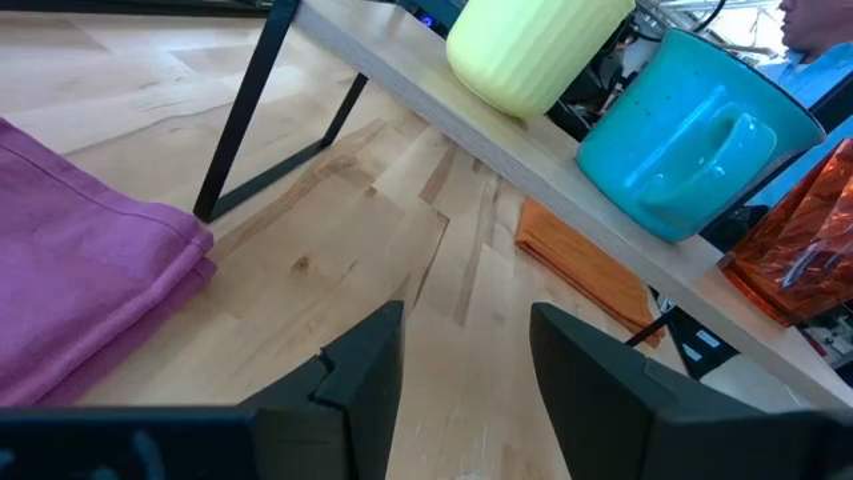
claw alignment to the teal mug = 6.5 in to the right, 1.3 in up
